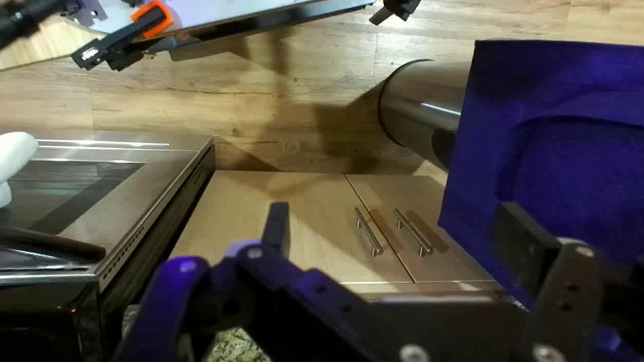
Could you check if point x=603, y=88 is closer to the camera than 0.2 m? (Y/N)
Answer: N
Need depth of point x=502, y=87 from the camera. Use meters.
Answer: 0.528 m
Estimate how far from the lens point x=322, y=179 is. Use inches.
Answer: 44.2 in
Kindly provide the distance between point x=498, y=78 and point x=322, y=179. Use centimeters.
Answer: 65.3 cm
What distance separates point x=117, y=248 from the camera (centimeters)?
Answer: 46.6 cm
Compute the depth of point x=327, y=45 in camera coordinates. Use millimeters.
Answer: 1182 mm
